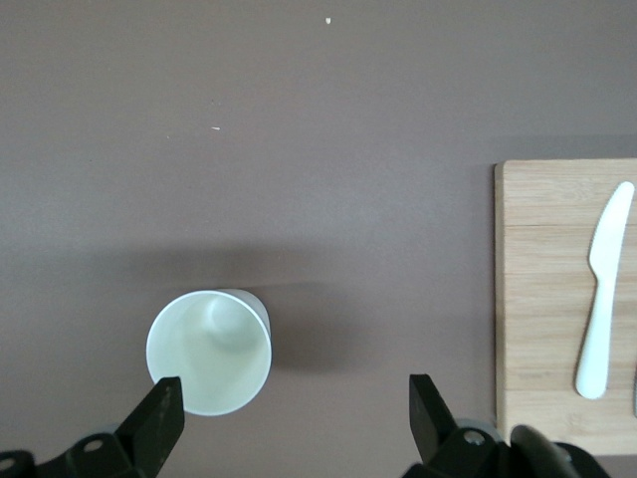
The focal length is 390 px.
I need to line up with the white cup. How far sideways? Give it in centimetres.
My estimate is 7.4 centimetres to the left.
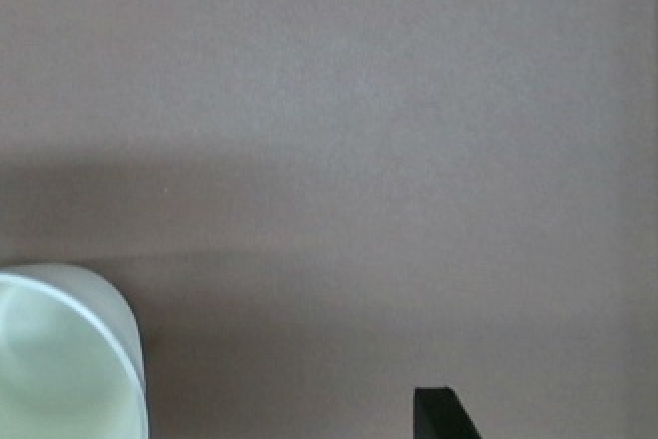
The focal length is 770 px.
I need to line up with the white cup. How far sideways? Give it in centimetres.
My estimate is 5.6 centimetres to the left.
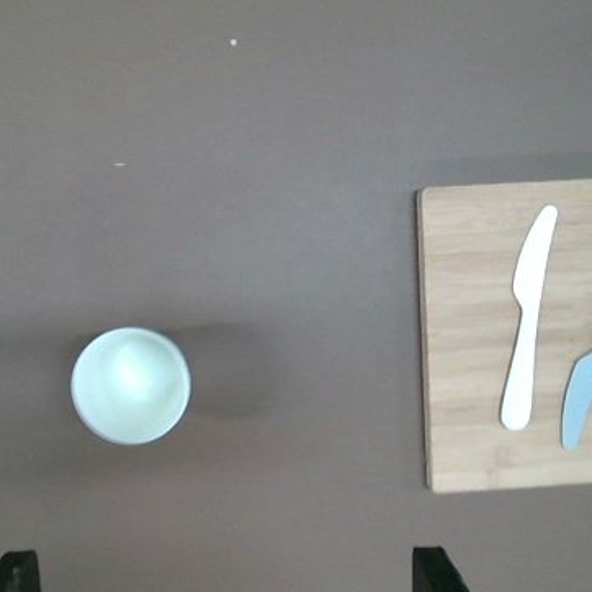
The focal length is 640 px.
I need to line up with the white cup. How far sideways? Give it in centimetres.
My estimate is 8.0 centimetres to the left.
